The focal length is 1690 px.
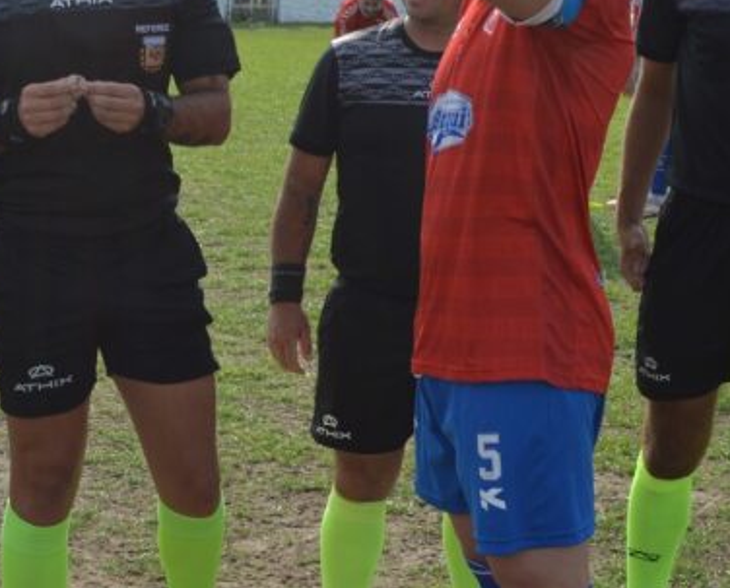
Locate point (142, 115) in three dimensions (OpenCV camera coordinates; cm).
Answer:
(-54, -43, 408)

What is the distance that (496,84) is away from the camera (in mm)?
3494

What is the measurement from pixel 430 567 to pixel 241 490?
3.35 feet

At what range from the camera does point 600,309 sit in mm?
3656

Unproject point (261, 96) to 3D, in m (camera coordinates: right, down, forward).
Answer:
(-1.35, -2.57, 21.90)

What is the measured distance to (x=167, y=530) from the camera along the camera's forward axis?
14.7ft

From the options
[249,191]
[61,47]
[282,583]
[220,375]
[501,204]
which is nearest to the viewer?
[501,204]

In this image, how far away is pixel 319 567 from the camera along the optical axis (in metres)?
5.73

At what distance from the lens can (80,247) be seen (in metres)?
4.22

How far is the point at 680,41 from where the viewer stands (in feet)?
16.0

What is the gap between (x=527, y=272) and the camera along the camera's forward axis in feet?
11.5

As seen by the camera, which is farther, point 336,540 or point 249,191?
point 249,191

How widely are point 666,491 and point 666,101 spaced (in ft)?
3.71

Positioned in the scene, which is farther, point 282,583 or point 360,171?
point 282,583

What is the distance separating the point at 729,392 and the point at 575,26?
196 inches

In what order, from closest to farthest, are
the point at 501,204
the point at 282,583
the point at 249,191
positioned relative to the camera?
1. the point at 501,204
2. the point at 282,583
3. the point at 249,191

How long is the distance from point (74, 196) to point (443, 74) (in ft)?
3.49

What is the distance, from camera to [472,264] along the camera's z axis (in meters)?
3.54

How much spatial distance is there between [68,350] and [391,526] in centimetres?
224

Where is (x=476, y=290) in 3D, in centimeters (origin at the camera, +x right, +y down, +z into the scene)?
(23, -1, 353)

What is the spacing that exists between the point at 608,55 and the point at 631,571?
2.04 m

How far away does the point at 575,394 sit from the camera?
3558 millimetres

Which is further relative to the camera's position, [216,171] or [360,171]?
[216,171]
